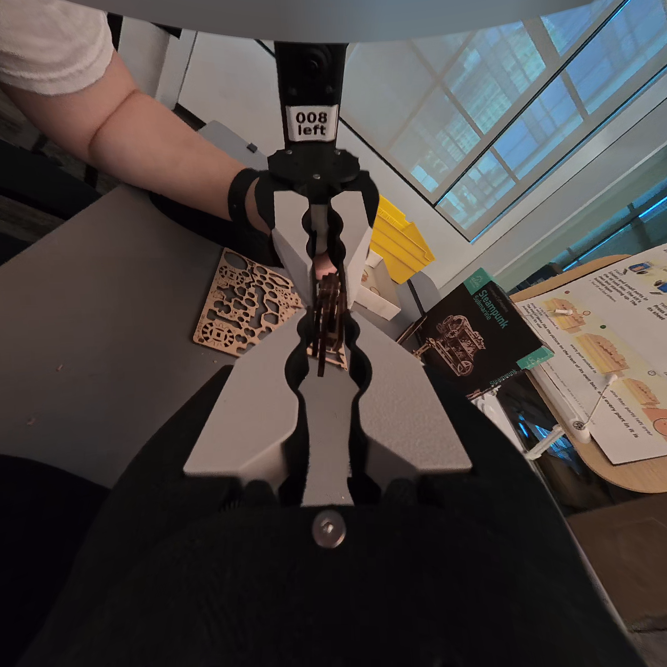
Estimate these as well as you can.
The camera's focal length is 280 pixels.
viewer distance to the spot at pixel column 128, row 187 - 0.3 metres
camera-to-spot at pixel column 21, row 279 distance - 0.2 metres
the spot at pixel column 540, row 468 distance from lens - 2.4 metres
line length the spot at pixel column 540, row 468 to the spot at pixel column 664, row 641 - 1.2 metres
Euclidean the spot at pixel column 665, row 39–the spot at pixel column 128, row 187 - 4.2 metres
camera-to-spot at pixel column 656, row 289 distance - 0.4 metres
